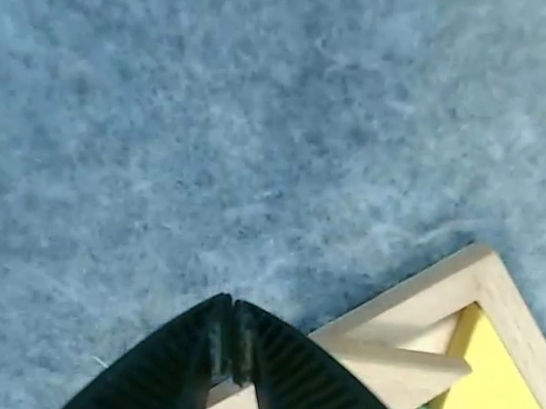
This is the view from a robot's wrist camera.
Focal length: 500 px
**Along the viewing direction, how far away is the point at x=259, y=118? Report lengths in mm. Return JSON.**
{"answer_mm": 120}

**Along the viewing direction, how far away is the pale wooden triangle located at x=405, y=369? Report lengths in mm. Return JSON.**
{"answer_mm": 125}

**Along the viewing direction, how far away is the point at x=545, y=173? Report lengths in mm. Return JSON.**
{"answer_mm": 126}

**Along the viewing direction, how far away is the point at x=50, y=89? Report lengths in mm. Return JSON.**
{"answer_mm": 117}

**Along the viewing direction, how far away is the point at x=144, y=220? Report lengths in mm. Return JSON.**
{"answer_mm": 128}

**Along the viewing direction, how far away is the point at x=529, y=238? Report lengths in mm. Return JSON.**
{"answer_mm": 131}

